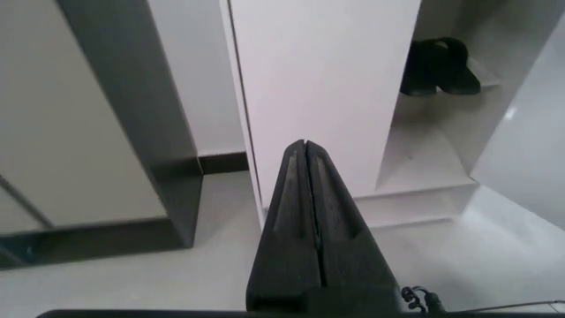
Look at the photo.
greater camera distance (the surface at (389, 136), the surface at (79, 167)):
the surface at (389, 136)
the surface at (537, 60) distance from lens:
45.0cm
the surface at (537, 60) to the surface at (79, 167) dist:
76.0cm
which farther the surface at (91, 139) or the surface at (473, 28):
the surface at (473, 28)
